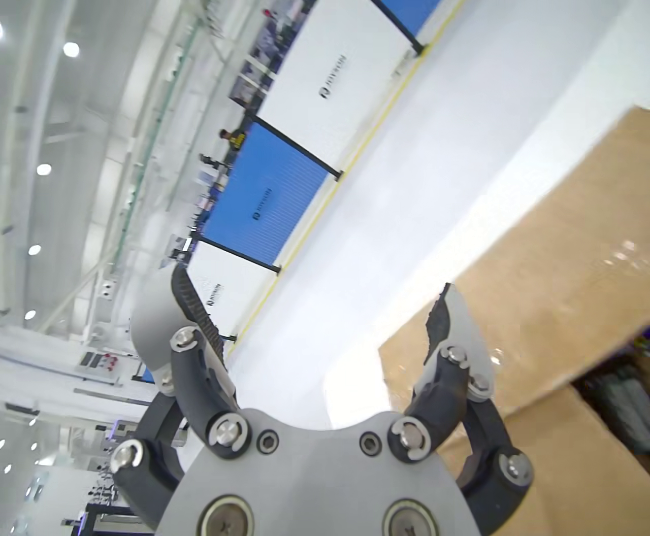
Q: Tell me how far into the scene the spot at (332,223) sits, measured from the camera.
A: 247.8 cm
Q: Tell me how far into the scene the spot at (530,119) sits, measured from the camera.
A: 111.6 cm
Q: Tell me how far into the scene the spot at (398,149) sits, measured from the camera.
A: 198.5 cm
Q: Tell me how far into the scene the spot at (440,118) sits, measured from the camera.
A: 170.2 cm
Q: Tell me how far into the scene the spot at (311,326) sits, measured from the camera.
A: 208.2 cm
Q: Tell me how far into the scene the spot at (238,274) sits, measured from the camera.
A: 321.6 cm
